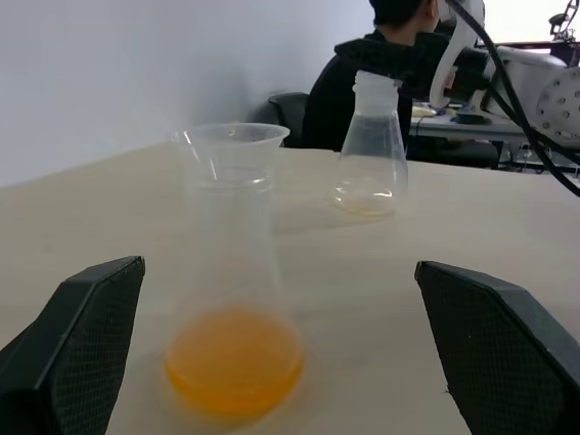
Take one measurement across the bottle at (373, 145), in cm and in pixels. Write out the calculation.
Actual size ~ 6.9 cm
Opposite edges: (346, 139), (404, 152)
Size in pixels = sqrt((404 - 346)**2 + (152 - 139)**2) = 59 px
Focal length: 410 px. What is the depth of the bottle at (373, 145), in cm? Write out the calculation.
Depth = focal length * actual size / size in pixels = 410 * 6.9 / 59 = 47.9 cm
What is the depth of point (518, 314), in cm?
6.8
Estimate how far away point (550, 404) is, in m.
0.058
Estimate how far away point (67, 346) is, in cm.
6.1
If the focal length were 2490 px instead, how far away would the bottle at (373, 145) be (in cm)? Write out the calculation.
Depth = focal length * actual size / size in pixels = 2490 * 6.9 / 59 = 291.2 cm
